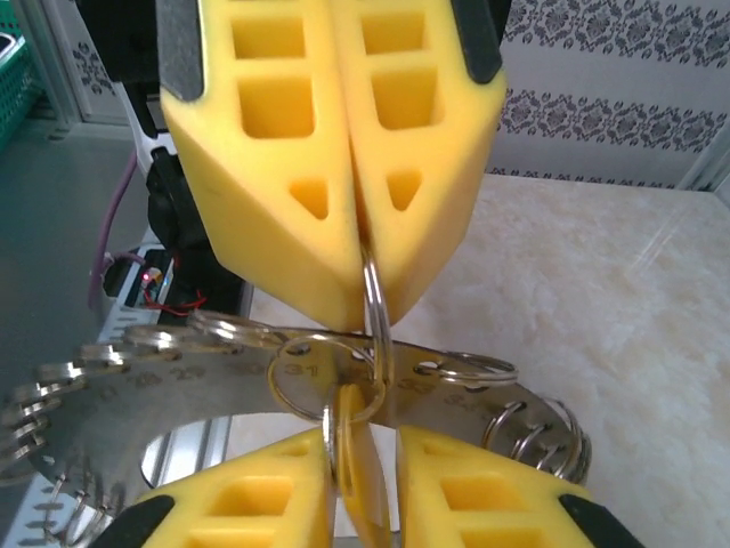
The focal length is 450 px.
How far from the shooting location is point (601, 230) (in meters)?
0.62

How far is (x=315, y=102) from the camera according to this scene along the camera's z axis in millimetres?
63

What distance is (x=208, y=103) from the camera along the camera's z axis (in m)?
0.06

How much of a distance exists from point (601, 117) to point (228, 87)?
0.79m

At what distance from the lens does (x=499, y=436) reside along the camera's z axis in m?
0.10

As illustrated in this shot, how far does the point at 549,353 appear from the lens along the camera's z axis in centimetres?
45.4

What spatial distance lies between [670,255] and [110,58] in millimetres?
680

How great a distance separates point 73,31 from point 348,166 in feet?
2.27

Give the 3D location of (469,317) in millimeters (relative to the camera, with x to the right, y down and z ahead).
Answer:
(110, 41, 474)

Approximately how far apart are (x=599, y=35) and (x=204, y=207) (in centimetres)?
72.3

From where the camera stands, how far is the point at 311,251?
58 millimetres

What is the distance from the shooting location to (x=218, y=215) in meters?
0.07

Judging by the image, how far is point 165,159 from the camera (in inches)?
13.50

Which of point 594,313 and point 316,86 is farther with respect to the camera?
point 594,313

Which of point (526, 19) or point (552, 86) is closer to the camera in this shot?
point (526, 19)

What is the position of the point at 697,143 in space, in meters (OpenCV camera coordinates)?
(0.555, -0.226, 0.741)

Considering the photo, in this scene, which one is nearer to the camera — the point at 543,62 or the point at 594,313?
the point at 594,313

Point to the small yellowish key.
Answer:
(363, 485)
